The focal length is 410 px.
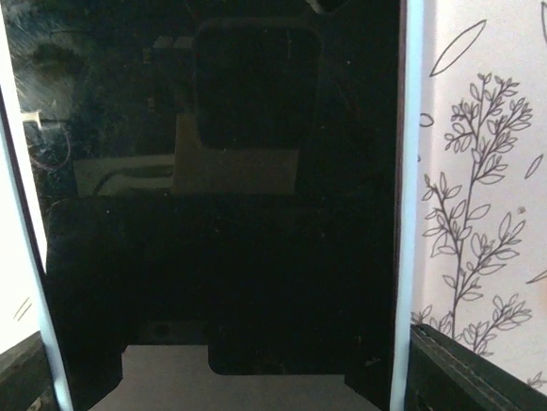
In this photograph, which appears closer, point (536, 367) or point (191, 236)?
point (191, 236)

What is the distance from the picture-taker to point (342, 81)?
0.08 metres

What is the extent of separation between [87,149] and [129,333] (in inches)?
1.71

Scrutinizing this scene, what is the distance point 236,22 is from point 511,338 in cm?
10.2

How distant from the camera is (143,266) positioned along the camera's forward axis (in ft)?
0.28

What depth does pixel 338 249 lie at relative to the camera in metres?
0.09

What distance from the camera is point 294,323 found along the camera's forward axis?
3.78 inches

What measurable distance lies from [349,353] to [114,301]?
0.189 feet

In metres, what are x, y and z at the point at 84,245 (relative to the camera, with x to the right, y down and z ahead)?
(-0.041, 0.009, 0.084)

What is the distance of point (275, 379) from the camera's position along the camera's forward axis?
10.0 centimetres

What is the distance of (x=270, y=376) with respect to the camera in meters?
0.10

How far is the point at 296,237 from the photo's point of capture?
0.09m

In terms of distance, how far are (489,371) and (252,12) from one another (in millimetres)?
77

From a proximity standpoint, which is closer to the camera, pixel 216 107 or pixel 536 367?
pixel 216 107

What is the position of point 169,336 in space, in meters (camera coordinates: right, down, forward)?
(-0.024, 0.031, 0.093)

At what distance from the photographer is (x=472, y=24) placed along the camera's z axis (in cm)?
8.5

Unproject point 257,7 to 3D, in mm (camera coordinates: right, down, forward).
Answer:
(-3, -37, 76)

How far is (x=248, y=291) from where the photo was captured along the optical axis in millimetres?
92

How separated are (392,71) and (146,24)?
0.05m

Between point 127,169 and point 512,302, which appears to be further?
point 512,302

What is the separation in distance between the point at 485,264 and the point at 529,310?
0.02 m
